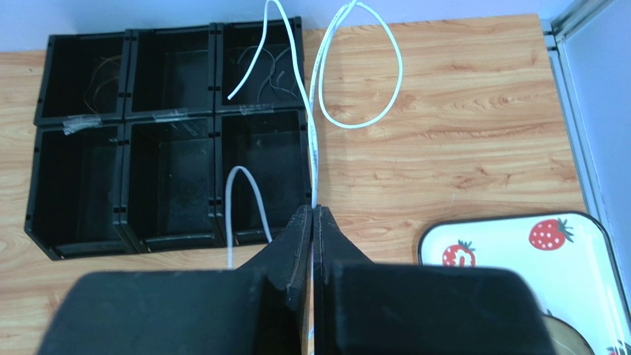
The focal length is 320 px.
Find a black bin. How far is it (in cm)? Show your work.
Location: (122, 177)
Endpoints: (29, 195), (120, 187)
Span in pixels = √((120 - 29)² + (195 - 187)²) = 91 px
Actual span ≈ 11.8 cm
Depth = focal length × actual span / span in pixels = 320 × 11.8 / 91 = 41.5 cm
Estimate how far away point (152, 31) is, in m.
0.486
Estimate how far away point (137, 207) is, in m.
0.419
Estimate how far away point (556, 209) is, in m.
0.463
